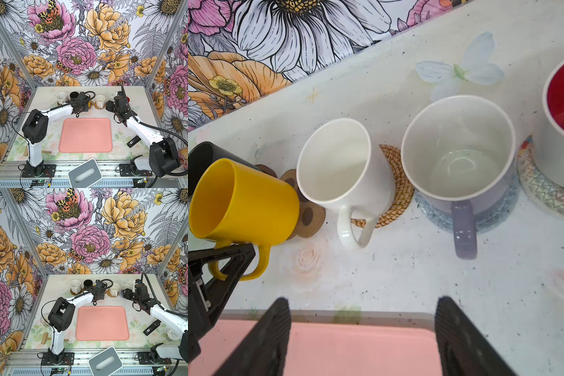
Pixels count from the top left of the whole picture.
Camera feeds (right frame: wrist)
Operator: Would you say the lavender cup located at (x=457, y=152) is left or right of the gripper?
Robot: right
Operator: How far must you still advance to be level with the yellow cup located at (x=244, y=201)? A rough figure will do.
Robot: 0.15 metres
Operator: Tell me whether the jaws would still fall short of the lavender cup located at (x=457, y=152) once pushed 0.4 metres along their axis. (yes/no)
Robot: no
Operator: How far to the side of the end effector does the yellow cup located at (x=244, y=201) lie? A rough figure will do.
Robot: 0.12 metres to the left
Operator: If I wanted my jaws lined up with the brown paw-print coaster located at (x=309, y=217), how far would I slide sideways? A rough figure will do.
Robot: 0.07 metres to the left
